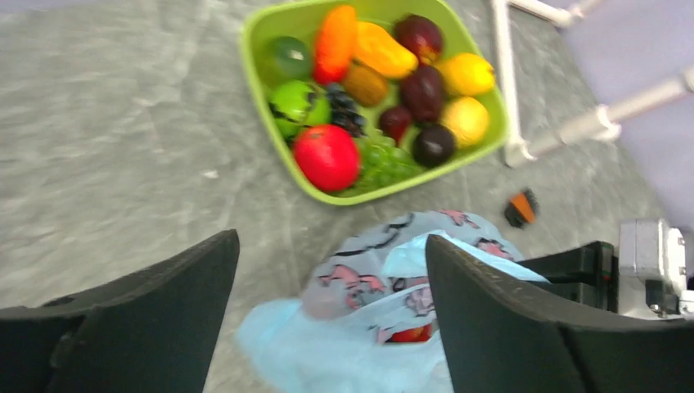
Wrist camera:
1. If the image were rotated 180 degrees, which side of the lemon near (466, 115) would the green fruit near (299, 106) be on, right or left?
right
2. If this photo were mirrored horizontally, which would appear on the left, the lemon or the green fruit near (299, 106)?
the lemon
